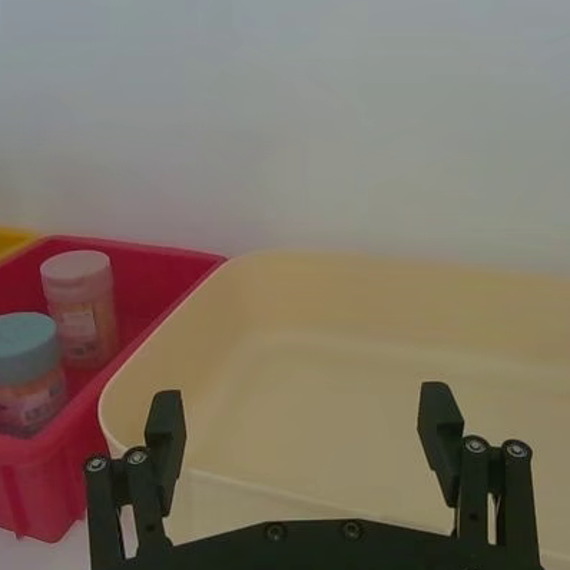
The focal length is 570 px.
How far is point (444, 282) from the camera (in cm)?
43.3
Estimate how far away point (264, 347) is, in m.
0.457
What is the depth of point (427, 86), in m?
0.391
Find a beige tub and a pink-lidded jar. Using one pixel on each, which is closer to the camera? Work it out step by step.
Beige tub: pixel (300, 354), depth ≈ 45.1 cm
Pink-lidded jar: pixel (78, 278), depth ≈ 39.5 cm
Comparison: 39.5 < 45.1
Answer: pink-lidded jar
